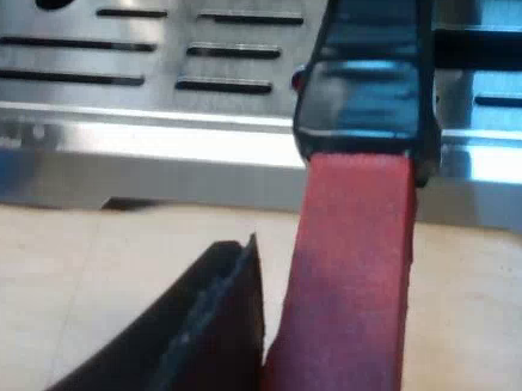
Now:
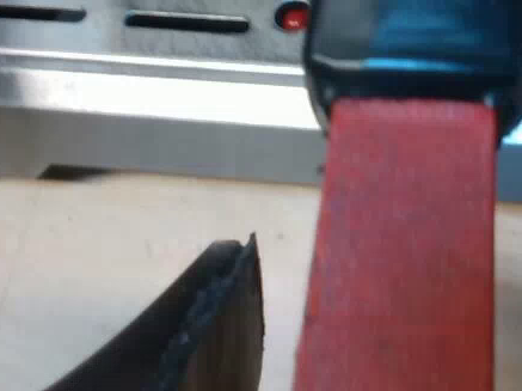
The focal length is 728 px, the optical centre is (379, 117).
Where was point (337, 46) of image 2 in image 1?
[313, 121]
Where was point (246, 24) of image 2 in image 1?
[269, 87]
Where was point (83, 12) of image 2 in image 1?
[142, 78]
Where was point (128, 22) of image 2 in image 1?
[177, 86]
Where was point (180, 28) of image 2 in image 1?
[218, 90]
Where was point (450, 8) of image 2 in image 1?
[384, 98]
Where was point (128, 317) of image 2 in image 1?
hidden
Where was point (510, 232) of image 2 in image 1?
[487, 256]
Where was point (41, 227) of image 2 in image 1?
[103, 251]
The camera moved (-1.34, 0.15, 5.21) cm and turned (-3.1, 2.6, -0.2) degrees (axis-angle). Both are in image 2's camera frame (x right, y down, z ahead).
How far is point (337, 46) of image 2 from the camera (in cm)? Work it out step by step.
Match in image 1: (313, 121)
Lens distortion: small
With the camera's turn undone = (313, 121) rotated by (3.1, -2.6, 0.2) degrees = (279, 81)
Shift in x = 279 - 337 = -58 px
Pixels from centre = 279 - 379 = -100 px
Depth = (focal length * move right - pixels from centre * move ahead) / shift = (728 * (-1.34) - (-100) * 5.21) / (-58) = (-975.52 - (-521)) / (-58) = -454.52 / (-58) = 7.8 cm
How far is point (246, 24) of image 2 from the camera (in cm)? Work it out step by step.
Match in image 1: (269, 87)
Lens distortion: small
With the camera's turn undone = (269, 87) rotated by (3.1, -2.6, 0.2) degrees = (235, 47)
Shift in y = 47 - 24 = 23 px
Pixels from centre = 47 - 117 = -70 px
Depth = (focal length * move down - pixels from centre * move ahead) / shift = (728 * 0.15 - (-70) * 5.21) / 23 = (109.2 - (-364.7)) / 23 = 473.9 / 23 = 20.6 cm
